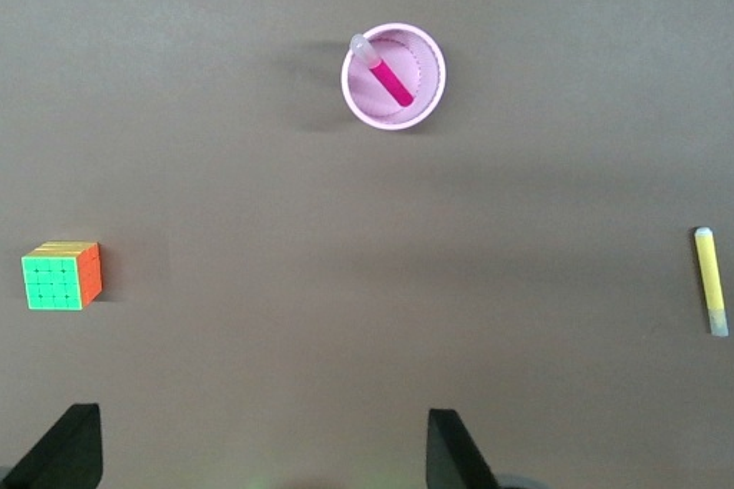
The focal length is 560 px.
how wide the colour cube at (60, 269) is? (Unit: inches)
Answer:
3.0 inches
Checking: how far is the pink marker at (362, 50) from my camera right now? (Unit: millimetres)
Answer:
459 millimetres
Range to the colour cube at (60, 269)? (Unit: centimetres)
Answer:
57.8 centimetres
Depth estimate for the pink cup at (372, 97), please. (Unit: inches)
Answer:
22.5 inches
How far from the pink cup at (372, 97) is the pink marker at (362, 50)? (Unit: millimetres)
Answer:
114 millimetres
